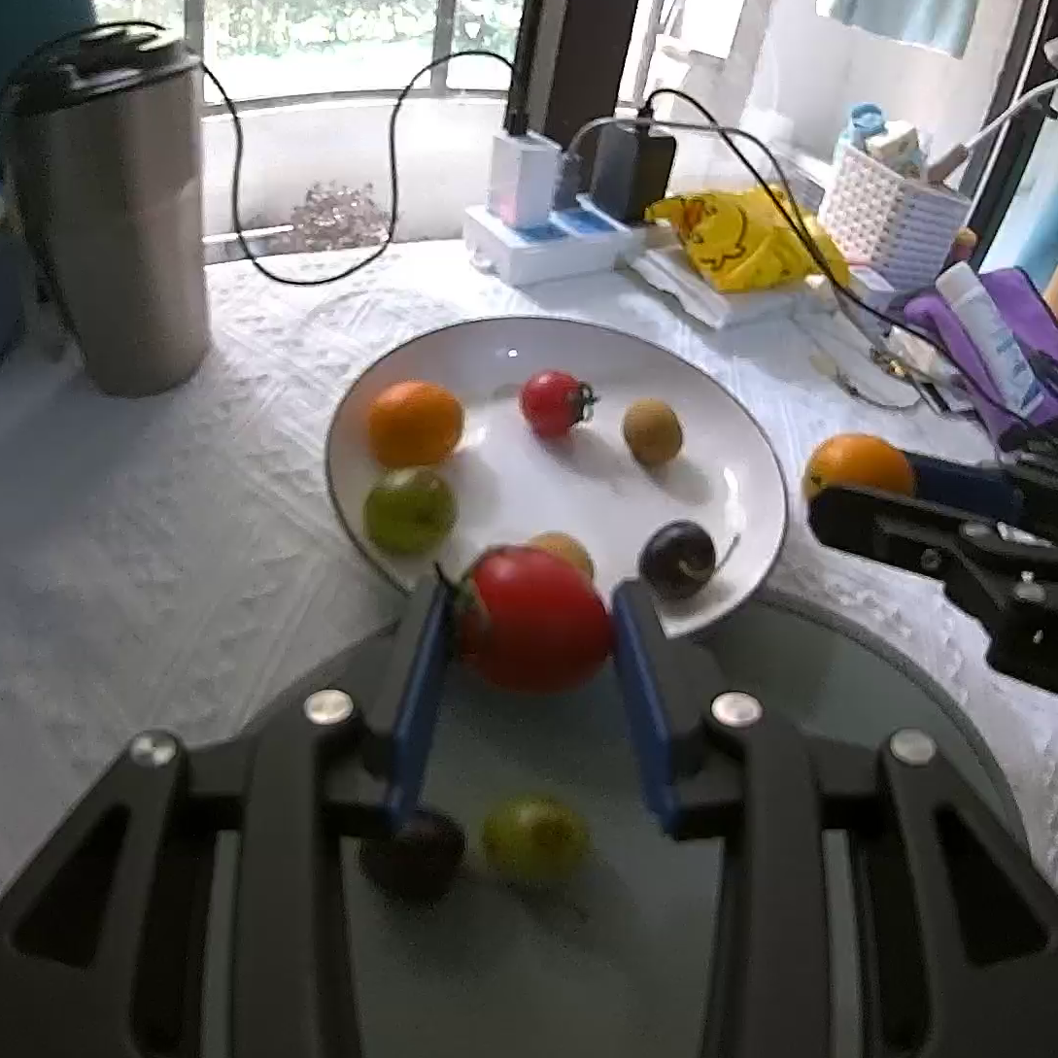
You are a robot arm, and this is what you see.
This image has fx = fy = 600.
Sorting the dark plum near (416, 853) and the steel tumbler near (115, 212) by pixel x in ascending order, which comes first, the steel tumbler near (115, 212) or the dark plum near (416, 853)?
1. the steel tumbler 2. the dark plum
1.

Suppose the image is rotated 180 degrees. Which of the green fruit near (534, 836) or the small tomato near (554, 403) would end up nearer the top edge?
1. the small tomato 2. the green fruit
2.

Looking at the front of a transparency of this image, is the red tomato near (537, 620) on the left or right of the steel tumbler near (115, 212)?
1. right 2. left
1.

